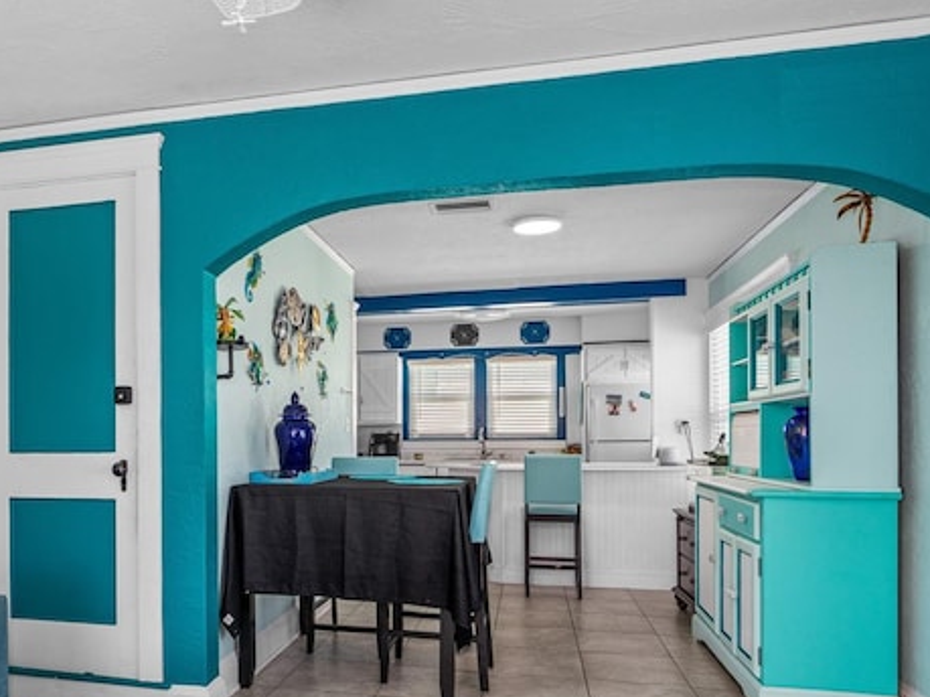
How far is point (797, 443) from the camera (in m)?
2.816
